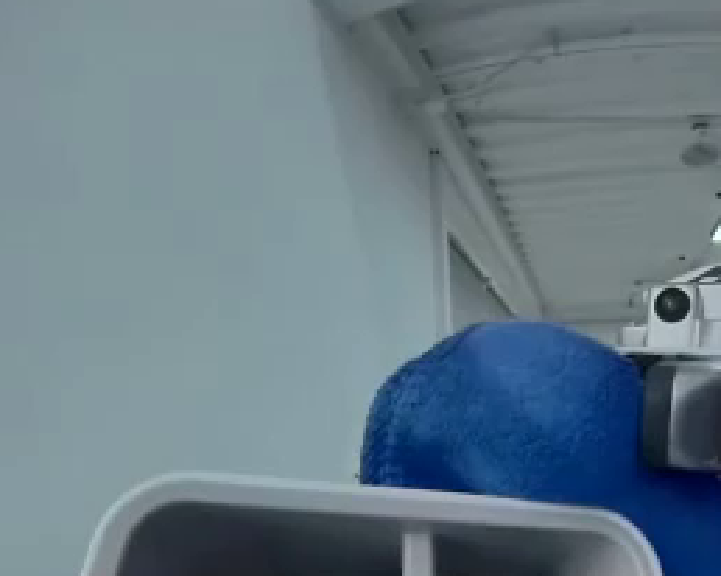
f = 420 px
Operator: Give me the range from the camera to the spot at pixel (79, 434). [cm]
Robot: 55.0
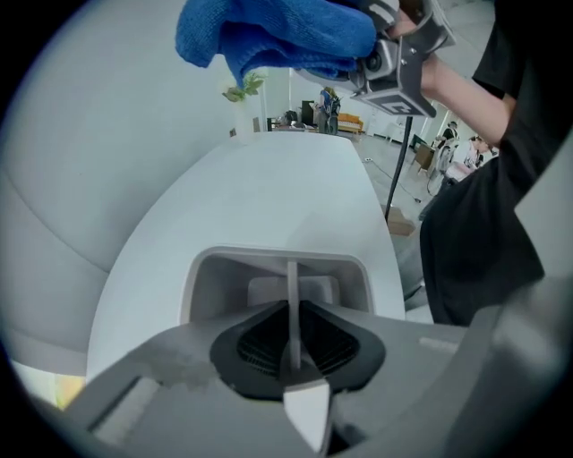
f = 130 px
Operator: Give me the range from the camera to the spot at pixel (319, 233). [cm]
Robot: 22.7
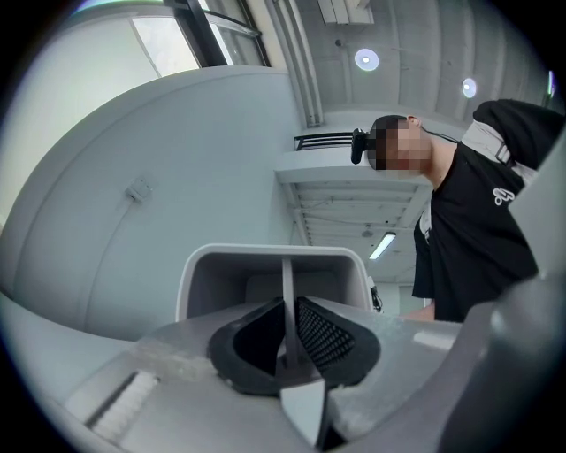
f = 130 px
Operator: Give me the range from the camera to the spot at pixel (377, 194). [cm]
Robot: 171.3
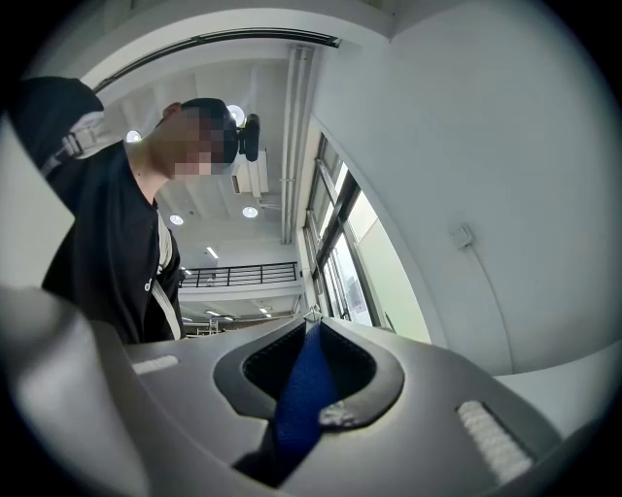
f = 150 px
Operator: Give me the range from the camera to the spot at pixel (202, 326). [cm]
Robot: 480.7
